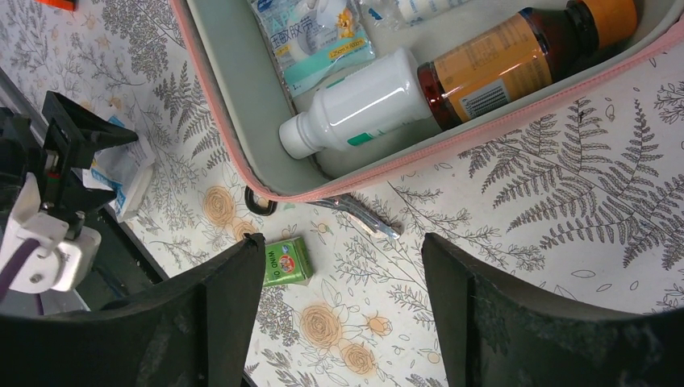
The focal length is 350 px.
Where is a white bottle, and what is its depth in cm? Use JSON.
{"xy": [371, 102], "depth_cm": 20.6}
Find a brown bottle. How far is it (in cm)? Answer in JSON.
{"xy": [521, 56], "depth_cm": 17.0}
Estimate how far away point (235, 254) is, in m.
0.116
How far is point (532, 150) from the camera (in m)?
0.220
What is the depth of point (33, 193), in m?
0.246
